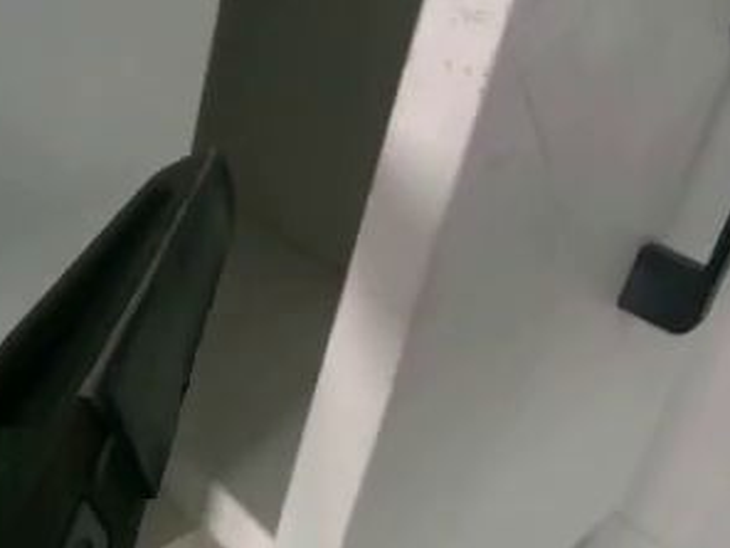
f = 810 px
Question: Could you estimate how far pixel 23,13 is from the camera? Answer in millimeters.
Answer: ~139 mm

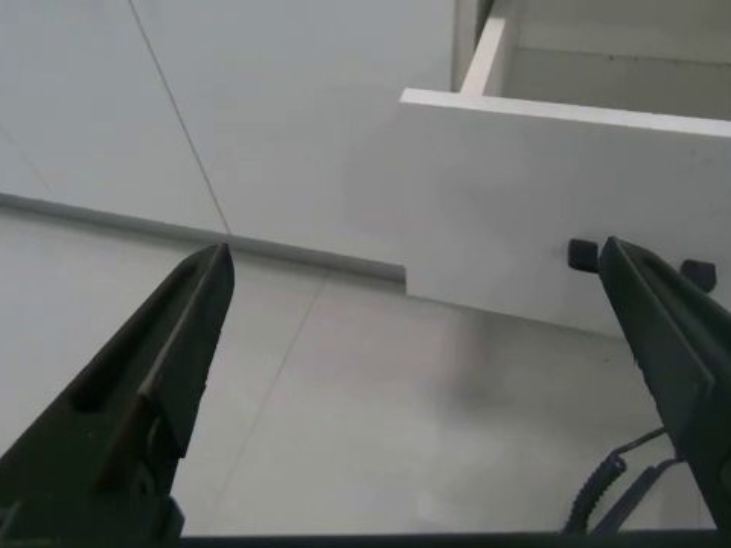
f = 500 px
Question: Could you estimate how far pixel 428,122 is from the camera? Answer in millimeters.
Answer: ~343 mm

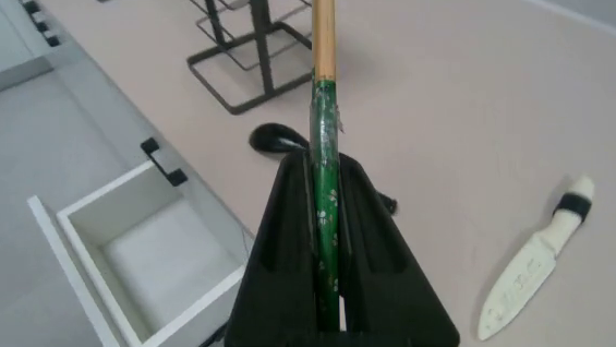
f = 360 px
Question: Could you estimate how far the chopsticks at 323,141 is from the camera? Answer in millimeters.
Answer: ~114 mm

